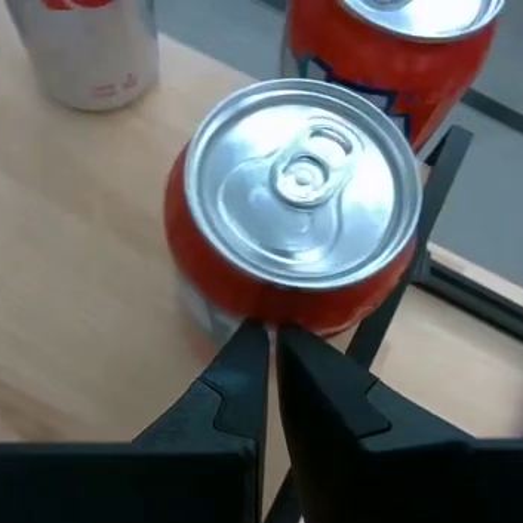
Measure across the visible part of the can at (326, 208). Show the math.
True size ≈ 5.8 cm
Edge pixels: (165, 194), (418, 217)
Apparent size = sqrt((418 - 165)^2 + (217 - 194)^2) = 254 px
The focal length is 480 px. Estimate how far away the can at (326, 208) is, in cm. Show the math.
Depth = focal length * true size / apparent size = 480 * 5.8 / 254 = 11.0 cm
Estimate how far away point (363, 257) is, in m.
0.103
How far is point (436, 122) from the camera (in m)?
0.158
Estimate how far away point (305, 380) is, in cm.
7.8
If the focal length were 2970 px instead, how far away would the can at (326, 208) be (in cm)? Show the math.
Depth = focal length * true size / apparent size = 2970 * 5.8 / 254 = 67.8 cm
